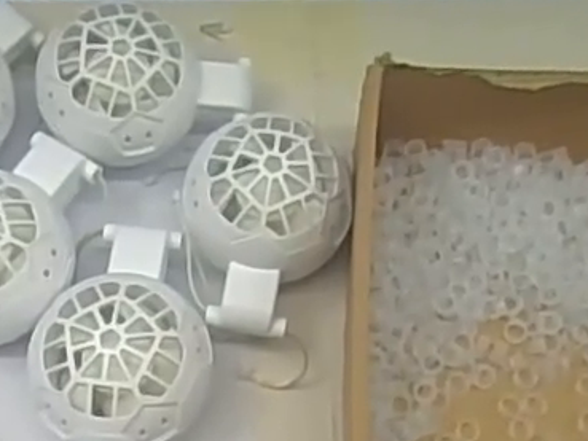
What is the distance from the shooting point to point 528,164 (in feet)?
1.296

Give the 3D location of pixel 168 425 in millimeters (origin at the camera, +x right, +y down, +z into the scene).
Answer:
(-43, 70, 328)

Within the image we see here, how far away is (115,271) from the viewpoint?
0.351 meters

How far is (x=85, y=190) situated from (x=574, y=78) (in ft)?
0.617

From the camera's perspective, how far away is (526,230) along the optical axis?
38.4 centimetres

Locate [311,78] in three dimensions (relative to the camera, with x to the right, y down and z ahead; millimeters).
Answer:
(7, -61, 420)

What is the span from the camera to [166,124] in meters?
0.368

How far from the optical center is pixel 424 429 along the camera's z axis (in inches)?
14.26

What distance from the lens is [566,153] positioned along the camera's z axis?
0.400 meters

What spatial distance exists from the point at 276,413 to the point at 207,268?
60mm

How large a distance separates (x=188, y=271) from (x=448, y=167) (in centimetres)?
11.2

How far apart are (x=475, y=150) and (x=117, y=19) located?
0.151m

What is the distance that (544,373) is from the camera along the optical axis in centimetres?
37.4

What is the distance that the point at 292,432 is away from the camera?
0.364m

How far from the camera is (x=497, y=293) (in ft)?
1.246

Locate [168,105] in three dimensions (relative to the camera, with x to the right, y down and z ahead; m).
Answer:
(-0.047, -0.043, 0.364)

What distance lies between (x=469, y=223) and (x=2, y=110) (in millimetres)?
186

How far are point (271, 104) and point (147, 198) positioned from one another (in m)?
0.067
